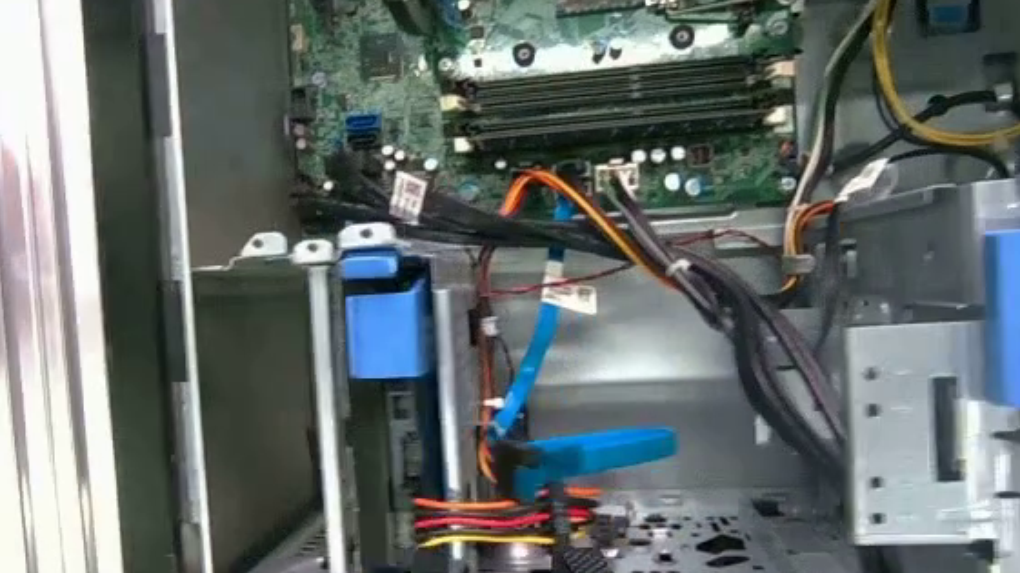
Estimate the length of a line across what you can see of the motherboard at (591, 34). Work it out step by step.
Real span ≈ 24.6 cm
Endpoints: (291, 34), (797, 34)
Apparent span = 797 - 291 = 506 px
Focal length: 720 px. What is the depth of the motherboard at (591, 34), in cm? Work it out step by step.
Distance = focal length × real span / apparent span = 720 × 24.6 / 506 = 35.0 cm
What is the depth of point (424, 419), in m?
0.23
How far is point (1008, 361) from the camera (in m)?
0.18
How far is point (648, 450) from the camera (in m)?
0.24
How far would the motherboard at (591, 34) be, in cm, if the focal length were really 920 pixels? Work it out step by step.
Distance = focal length × real span / apparent span = 920 × 24.6 / 506 = 44.7 cm
